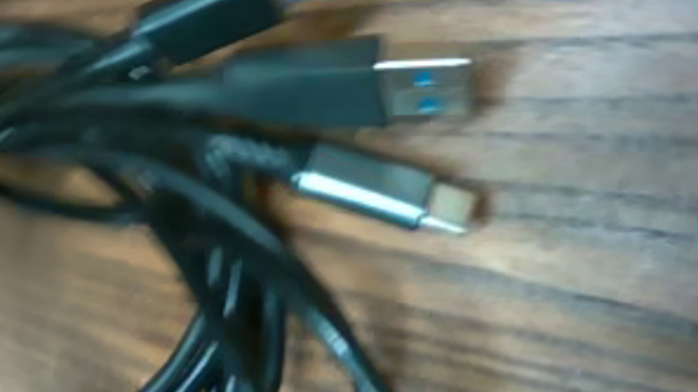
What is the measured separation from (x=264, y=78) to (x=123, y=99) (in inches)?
1.09

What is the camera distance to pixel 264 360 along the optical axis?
14.4cm

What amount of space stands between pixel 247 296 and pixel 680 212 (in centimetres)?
7.5

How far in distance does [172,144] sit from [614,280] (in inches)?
3.12

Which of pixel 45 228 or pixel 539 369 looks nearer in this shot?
pixel 539 369

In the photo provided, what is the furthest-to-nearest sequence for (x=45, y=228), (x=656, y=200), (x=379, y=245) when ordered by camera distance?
(x=45, y=228) > (x=379, y=245) > (x=656, y=200)

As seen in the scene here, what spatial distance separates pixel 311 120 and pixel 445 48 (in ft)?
0.090

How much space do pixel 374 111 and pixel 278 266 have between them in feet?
0.108

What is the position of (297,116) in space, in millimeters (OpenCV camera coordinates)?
(-9, -13, 129)

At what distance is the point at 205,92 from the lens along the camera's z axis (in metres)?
0.129

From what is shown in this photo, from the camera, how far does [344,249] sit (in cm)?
14.7

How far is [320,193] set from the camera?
13.7 cm

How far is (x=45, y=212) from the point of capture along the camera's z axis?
7.04 inches

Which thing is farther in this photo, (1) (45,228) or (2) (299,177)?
(1) (45,228)

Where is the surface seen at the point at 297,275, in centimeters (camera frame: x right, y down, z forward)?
(-0.9, 1.4, 13.6)

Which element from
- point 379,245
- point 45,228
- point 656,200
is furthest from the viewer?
point 45,228

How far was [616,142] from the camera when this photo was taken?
125mm

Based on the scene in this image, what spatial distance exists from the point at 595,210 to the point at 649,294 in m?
0.016

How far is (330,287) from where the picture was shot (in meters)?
0.148

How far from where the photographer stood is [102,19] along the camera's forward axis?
17.1 centimetres

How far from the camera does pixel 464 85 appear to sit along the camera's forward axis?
12.8cm

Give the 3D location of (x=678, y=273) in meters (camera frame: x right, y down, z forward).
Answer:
(0.050, 0.012, 0.122)
